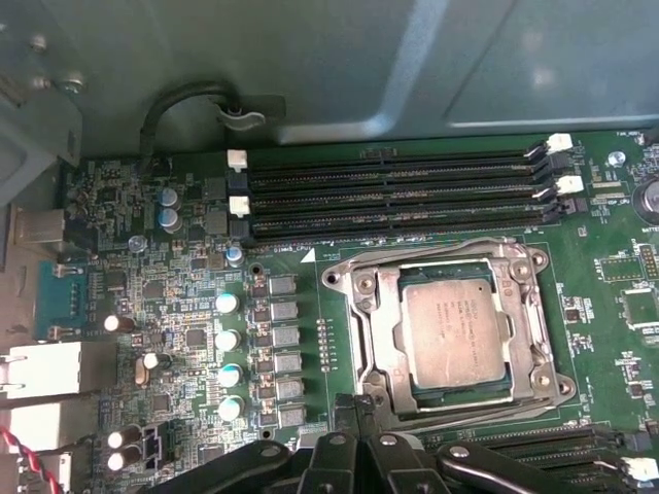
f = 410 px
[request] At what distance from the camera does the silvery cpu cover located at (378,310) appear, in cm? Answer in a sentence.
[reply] Seen from the camera, the silvery cpu cover located at (378,310) lies at a depth of 17 cm.
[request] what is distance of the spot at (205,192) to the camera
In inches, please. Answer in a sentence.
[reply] Relative to the camera, the spot at (205,192) sits at a depth of 7 in.
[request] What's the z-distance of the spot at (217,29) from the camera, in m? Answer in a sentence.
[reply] The camera sees the spot at (217,29) at a depth of 0.12 m.
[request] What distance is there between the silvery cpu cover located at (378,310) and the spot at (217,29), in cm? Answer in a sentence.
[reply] Between the silvery cpu cover located at (378,310) and the spot at (217,29), the distance is 12 cm.
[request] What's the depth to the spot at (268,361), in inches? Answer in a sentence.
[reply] In this image, the depth of the spot at (268,361) is roughly 7 in.
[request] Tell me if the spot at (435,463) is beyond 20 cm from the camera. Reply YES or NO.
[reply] NO
